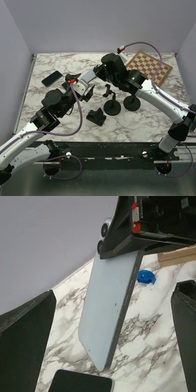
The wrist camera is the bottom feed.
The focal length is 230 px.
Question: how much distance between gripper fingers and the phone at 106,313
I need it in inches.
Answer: approximately 3.2 inches

